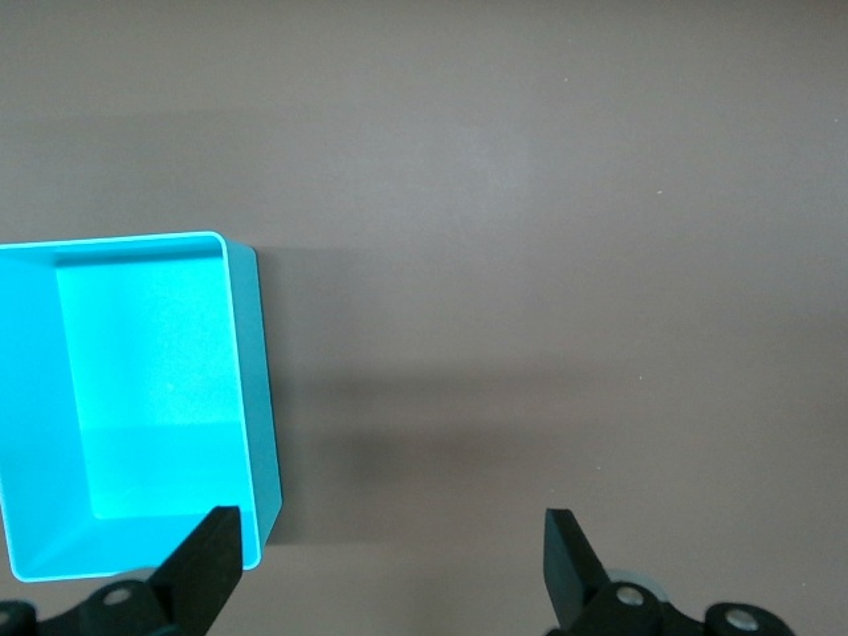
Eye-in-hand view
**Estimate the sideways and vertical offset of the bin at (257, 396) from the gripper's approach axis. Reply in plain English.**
Go 15.7 cm left and 3.9 cm down.

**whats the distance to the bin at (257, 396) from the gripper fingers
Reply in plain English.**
Looks like 37.2 cm.

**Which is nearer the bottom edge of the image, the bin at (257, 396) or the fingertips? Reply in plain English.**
The fingertips are closer to the bottom edge than the bin at (257, 396).

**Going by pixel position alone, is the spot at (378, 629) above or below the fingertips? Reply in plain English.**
The spot at (378, 629) appears below the fingertips in the picture.

